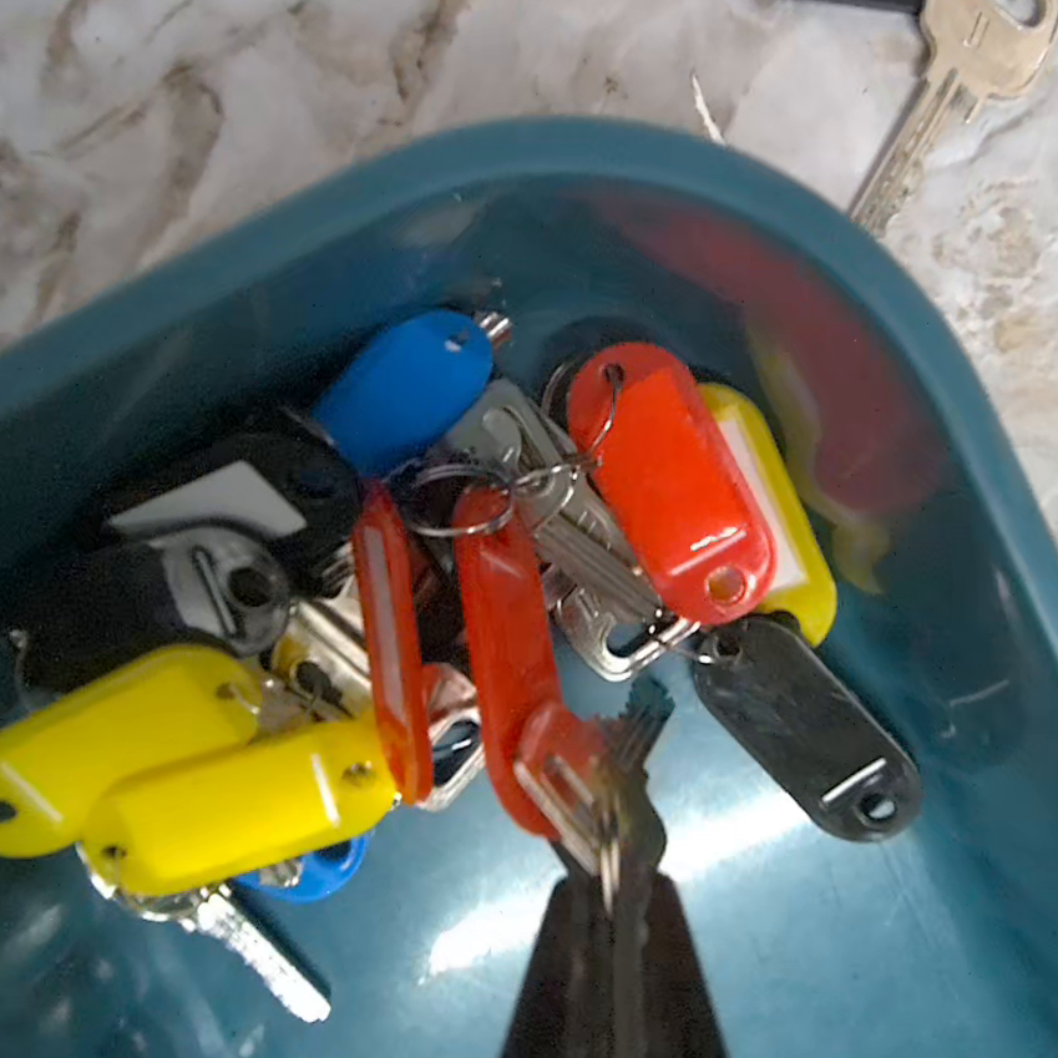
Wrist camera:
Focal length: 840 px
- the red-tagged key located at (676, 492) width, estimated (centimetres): 2
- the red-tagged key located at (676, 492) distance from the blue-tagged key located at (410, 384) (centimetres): 4
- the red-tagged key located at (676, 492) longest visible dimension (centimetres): 4
